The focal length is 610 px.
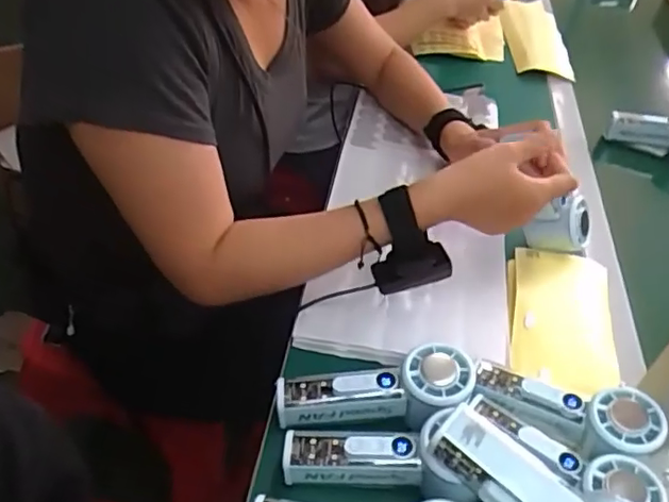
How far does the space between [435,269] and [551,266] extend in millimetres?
183

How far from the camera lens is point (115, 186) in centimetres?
49.7

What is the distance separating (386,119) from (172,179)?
0.394m

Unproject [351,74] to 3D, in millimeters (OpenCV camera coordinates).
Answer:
(25, -248, 864)

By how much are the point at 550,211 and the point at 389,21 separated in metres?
0.512

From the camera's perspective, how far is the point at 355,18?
0.749 m

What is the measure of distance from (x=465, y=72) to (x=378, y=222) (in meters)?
0.605

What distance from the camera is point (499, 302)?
592 millimetres

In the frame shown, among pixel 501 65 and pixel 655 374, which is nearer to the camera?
pixel 655 374

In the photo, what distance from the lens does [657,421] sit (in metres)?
0.446

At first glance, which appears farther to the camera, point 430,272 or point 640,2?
point 640,2

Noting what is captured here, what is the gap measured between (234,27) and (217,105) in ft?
0.231

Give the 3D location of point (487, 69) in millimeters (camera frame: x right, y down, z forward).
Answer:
(258, -305, 1011)

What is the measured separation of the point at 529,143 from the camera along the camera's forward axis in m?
0.545

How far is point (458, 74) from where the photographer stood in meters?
1.039

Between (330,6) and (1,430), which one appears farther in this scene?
(330,6)

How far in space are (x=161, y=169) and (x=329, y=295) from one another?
18.3 cm

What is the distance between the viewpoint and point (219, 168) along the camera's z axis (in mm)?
511

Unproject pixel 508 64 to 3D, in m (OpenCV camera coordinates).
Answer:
(0.292, -0.313, 1.002)

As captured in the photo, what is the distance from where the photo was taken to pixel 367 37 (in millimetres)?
774

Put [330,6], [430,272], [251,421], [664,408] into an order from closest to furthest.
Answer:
1. [664,408]
2. [430,272]
3. [330,6]
4. [251,421]

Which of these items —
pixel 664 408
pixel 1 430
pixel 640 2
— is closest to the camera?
pixel 1 430

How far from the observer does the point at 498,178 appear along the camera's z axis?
51.5 cm
